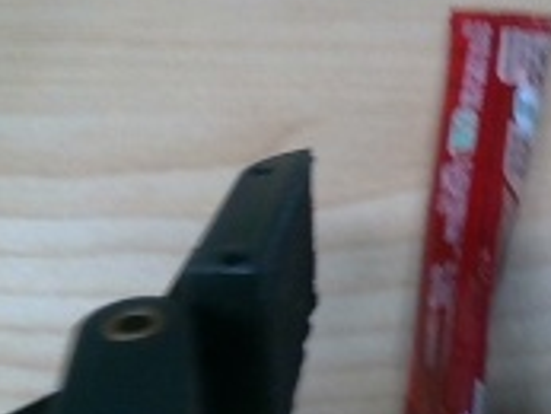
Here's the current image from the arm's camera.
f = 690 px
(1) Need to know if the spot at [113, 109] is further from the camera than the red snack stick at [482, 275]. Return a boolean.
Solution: true
